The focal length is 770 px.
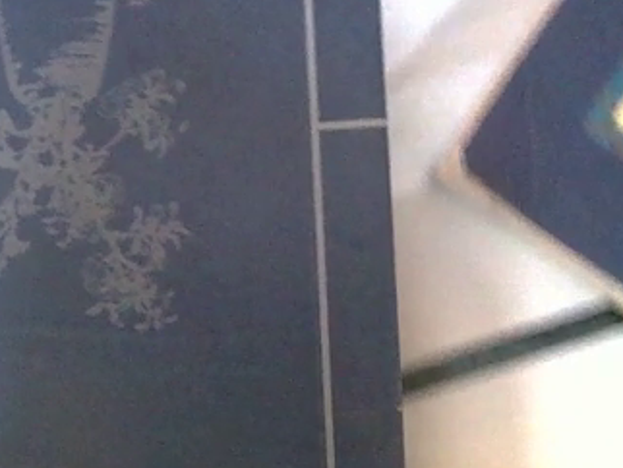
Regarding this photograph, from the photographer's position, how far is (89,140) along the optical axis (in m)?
0.09

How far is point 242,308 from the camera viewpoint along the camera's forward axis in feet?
0.29

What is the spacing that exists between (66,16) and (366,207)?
0.04 meters

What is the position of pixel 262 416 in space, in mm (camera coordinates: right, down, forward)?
(-6, 22, 89)

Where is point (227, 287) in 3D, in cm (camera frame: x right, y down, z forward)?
(-1.0, 0.6, 9.0)

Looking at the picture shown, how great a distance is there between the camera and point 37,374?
89mm

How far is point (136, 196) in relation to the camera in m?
0.09

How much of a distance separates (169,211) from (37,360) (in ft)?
0.08

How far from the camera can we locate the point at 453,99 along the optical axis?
3.96 inches

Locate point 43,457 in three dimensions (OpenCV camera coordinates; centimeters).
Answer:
(-3.2, 2.7, 8.8)

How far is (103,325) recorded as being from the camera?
0.09 meters

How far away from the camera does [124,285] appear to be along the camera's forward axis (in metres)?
0.09

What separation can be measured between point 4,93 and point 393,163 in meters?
0.05

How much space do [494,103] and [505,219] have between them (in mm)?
14

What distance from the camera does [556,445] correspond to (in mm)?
98

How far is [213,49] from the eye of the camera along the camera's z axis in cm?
9.1

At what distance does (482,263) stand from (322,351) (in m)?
0.03
